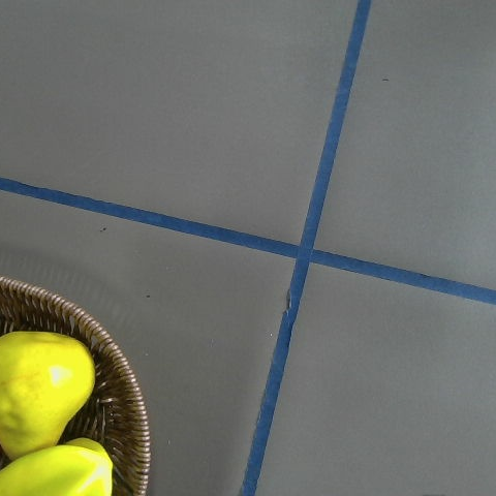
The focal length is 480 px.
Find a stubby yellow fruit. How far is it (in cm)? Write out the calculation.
Pixel: (32, 376)
Opposite edges: (4, 335), (63, 428)
Apparent span = sqrt((63 - 4)**2 + (428 - 335)**2) = 110 px
Real span ~ 7.3 cm
Depth = focal length * real span / apparent span = 480 * 7.3 / 110 = 31.9 cm
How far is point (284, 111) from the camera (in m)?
0.375
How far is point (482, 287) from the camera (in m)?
0.345
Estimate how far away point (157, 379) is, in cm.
36.3
